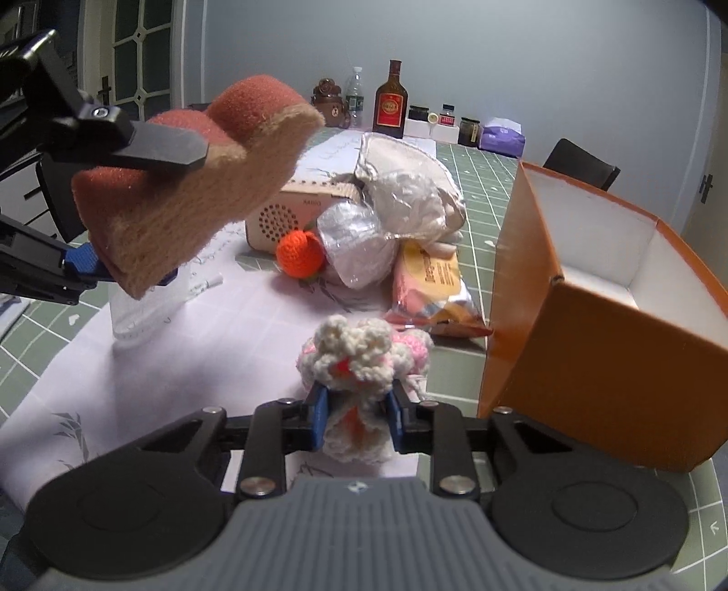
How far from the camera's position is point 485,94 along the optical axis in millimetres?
923

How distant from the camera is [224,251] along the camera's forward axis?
34.6 centimetres

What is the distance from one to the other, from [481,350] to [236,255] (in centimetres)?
25.6

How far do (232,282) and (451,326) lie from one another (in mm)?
198

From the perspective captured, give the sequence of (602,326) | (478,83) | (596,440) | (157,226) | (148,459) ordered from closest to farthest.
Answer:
(148,459)
(157,226)
(602,326)
(596,440)
(478,83)

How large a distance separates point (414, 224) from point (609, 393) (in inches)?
7.37

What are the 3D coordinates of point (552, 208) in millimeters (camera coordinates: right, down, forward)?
(239, -121, 357)

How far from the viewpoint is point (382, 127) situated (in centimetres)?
92.5

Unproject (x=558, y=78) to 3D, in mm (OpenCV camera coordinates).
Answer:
(683, -778, 812)

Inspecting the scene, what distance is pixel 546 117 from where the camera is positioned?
91.1cm

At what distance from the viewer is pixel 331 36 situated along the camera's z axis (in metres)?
0.897

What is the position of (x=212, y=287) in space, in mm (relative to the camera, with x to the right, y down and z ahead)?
(-133, -17, 294)

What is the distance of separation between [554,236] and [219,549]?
452mm

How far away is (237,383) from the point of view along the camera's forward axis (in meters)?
0.214

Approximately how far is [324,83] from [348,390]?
1.127 meters

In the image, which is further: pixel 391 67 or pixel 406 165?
pixel 391 67

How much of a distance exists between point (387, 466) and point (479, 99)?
3.822 feet

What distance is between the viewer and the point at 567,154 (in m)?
0.763

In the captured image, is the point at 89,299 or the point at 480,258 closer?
the point at 89,299

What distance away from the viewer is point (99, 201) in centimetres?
9.1

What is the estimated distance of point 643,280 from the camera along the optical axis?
1.061ft

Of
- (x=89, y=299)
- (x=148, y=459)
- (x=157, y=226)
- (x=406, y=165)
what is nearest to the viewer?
(x=148, y=459)

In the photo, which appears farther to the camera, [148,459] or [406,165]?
[406,165]
